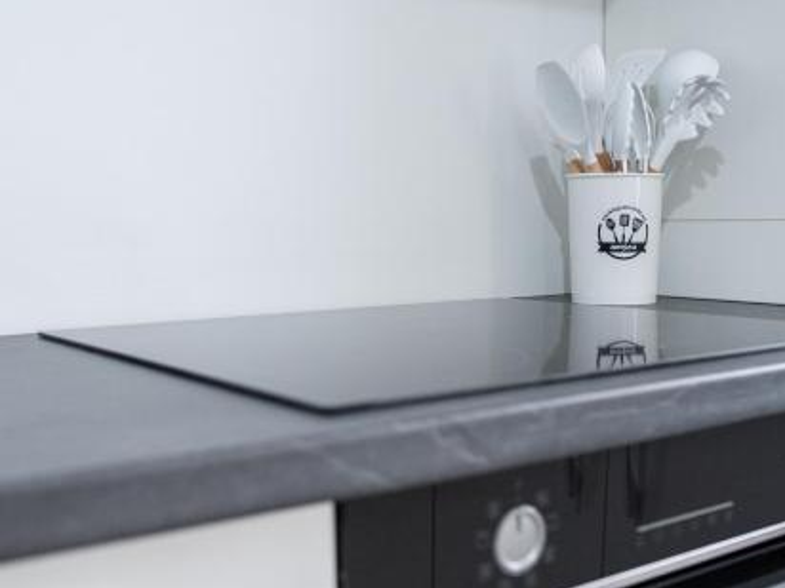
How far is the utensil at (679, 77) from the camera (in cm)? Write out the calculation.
Edge pixels: (652, 98), (716, 58)
Actual size: about 9.5 cm
Size in pixels = sqrt((716 - 652)^2 + (98 - 58)^2) = 75 px
Focal length: about 950 px
Distance = focal length * actual size / size in pixels = 950 * 9.5 / 75 = 120.3 cm
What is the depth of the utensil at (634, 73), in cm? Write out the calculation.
Edge pixels: (608, 69), (664, 59)
Actual size: about 7.3 cm
Size in pixels = sqrt((664 - 608)^2 + (69 - 59)^2) = 57 px
Distance = focal length * actual size / size in pixels = 950 * 7.3 / 57 = 121.7 cm
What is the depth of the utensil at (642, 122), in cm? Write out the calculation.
Edge pixels: (638, 84), (638, 171)
Actual size: about 10.7 cm
Size in pixels = 171 - 84 = 87 px
Distance = focal length * actual size / size in pixels = 950 * 10.7 / 87 = 116.8 cm
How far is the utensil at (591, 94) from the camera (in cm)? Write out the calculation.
Edge pixels: (584, 47), (602, 149)
Actual size: about 13.0 cm
Size in pixels = sqrt((602 - 584)^2 + (149 - 47)^2) = 104 px
Distance = focal length * actual size / size in pixels = 950 * 13.0 / 104 = 118.8 cm
